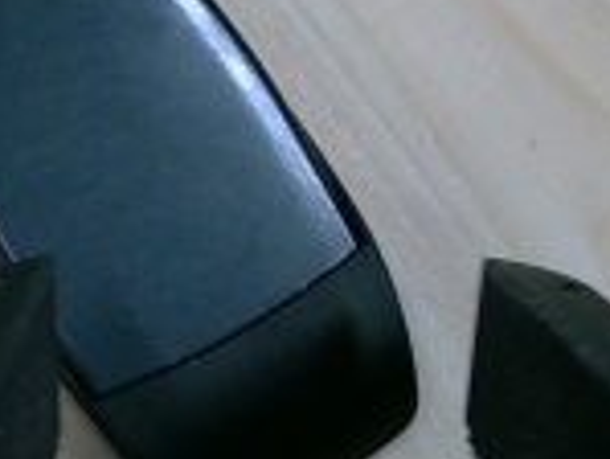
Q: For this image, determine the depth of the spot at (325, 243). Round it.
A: About 5 inches
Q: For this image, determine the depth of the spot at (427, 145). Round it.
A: About 6 inches
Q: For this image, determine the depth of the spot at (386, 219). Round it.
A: About 6 inches
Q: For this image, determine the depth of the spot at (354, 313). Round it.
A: About 5 inches
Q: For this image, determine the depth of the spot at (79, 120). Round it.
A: About 5 inches
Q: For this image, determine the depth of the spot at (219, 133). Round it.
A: About 5 inches
